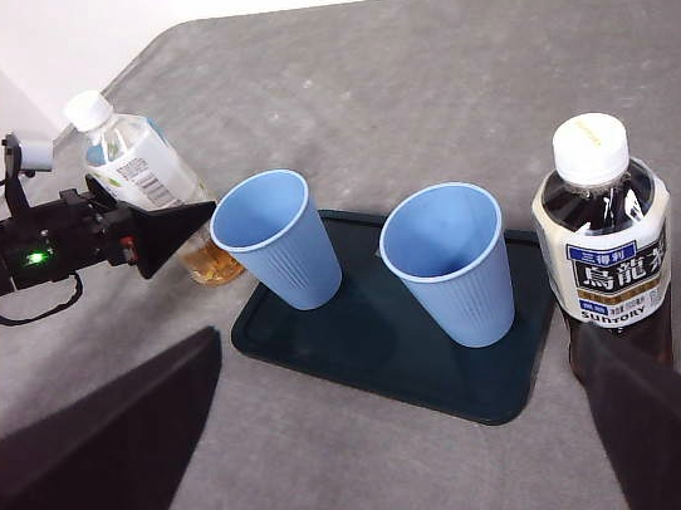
The Euclidean distance from the gripper fingertips to the tray at 371,339 is 13.4 in.
Projected onto the approach axis, the distance from the fingertips to the blue cup at 265,221 comes to 13.4 in.
The distance between the lens and the bottle at 599,209 is 9.9 in.
In this image, the blue cup at 265,221 sits on the gripper's left.
With respect to the fingers, the bottle at 599,209 is located on the right.
